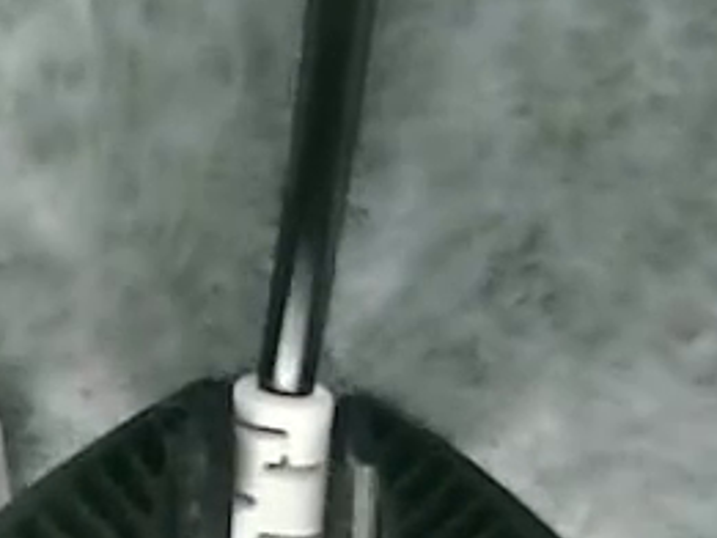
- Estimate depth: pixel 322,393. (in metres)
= 0.114
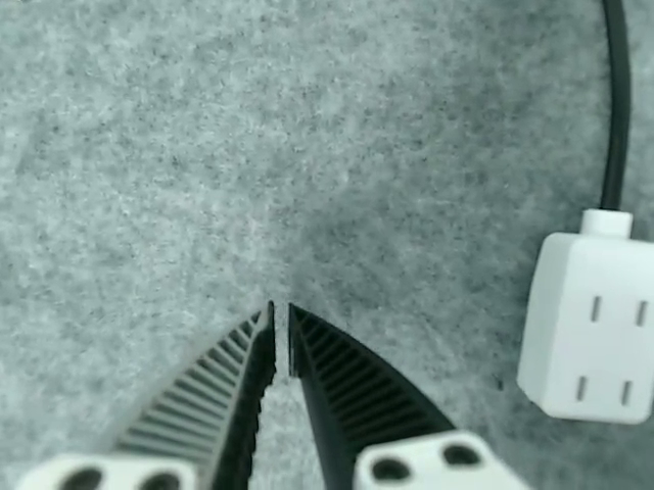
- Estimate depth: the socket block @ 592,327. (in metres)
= 0.119
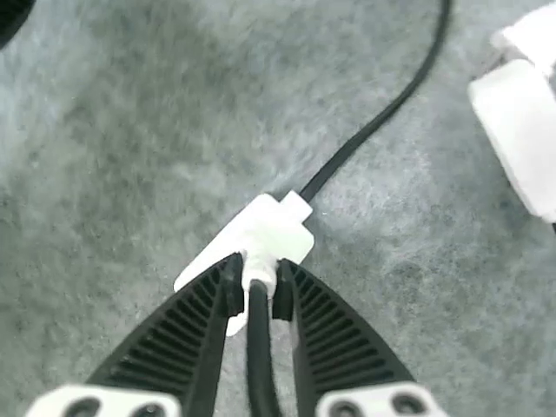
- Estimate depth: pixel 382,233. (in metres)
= 0.149
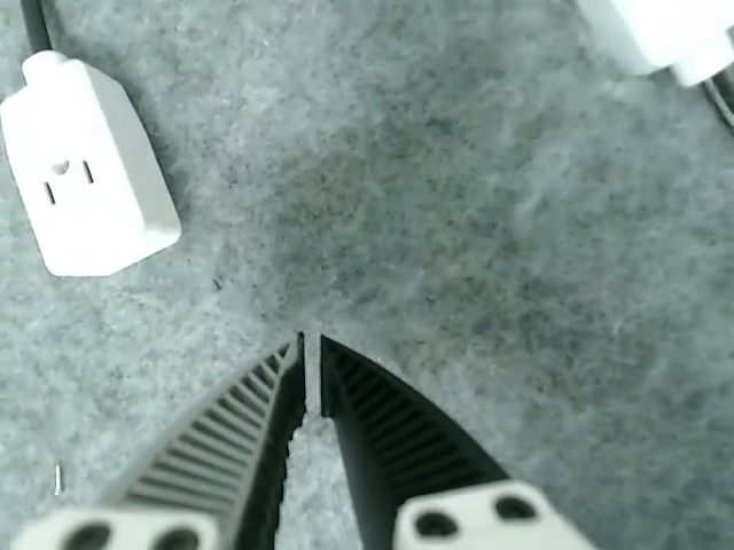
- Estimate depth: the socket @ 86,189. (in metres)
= 0.124
